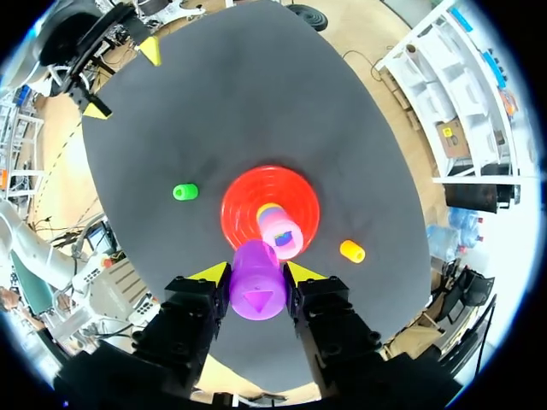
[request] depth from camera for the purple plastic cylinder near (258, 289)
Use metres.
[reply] Close to 0.075 metres.
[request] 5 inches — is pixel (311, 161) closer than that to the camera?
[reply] No.
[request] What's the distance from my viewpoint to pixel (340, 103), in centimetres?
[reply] About 31.0 centimetres from the camera.
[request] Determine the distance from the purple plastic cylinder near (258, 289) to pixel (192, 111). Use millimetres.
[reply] Somewhere around 339 millimetres.
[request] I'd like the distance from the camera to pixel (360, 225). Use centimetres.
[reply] It's about 32.8 centimetres away.
